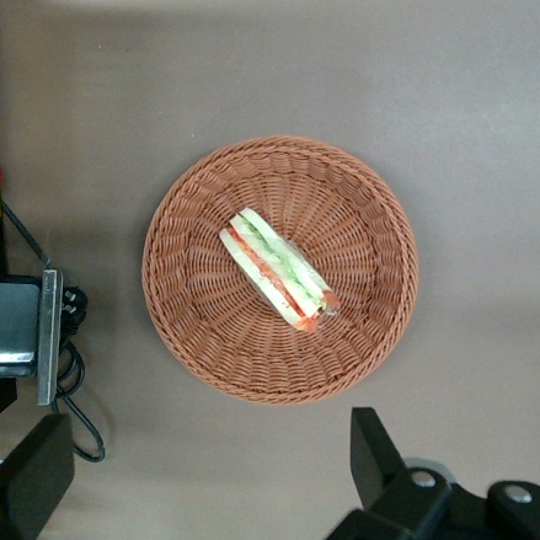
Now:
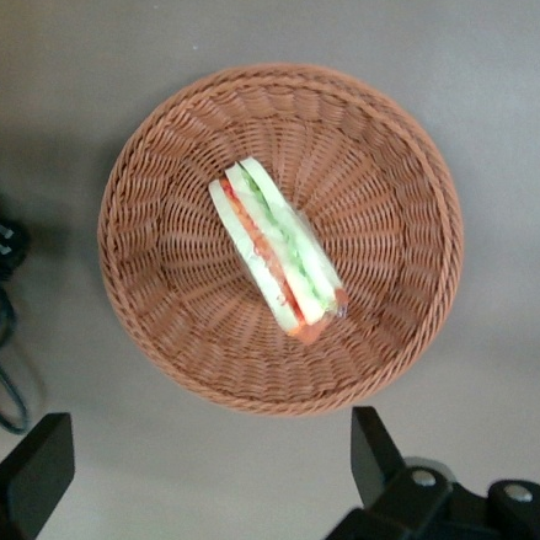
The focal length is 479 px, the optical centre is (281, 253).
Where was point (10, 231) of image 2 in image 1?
[73, 295]
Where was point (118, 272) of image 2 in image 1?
[162, 310]
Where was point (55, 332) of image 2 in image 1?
[116, 370]
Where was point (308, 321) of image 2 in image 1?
[307, 316]
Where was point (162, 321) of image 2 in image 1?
[200, 344]
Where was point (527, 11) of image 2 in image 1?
[427, 68]
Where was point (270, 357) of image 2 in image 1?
[289, 359]
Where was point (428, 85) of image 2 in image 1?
[368, 131]
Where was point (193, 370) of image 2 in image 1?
[231, 378]
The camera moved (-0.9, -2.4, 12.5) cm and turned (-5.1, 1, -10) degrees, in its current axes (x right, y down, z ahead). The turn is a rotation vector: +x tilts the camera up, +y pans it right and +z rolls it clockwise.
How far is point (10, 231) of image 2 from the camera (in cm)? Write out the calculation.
Match in image 1: (73, 295)
Lens distortion: small
Without the rotation = (73, 295) rotated by (5.1, -1, 10) degrees = (63, 215)
Disparity in x = 63 − 10 = 53 px
Pixels from centre = 63 − 281 = -218 px
Depth = (focal length × move right − pixels from centre × move ahead) / disparity = (479 × (-0.9) − (-218) × 12.5) / 53 = (-431.1 − (-2725)) / 53 = 2293.9 / 53 = 43.3 cm
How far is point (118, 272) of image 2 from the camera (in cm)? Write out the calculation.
Match in image 1: (162, 310)
Lens distortion: small
Without the rotation = (162, 310) rotated by (5.1, -1, 10) degrees = (149, 245)
Disparity in x = 149 − 118 = 31 px
Pixels from centre = 149 − 281 = -132 px
Depth = (focal length × move right − pixels from centre × move ahead) / disparity = (479 × (-0.9) − (-132) × 12.5) / 31 = (-431.1 − (-1650)) / 31 = 1218.9 / 31 = 39.3 cm
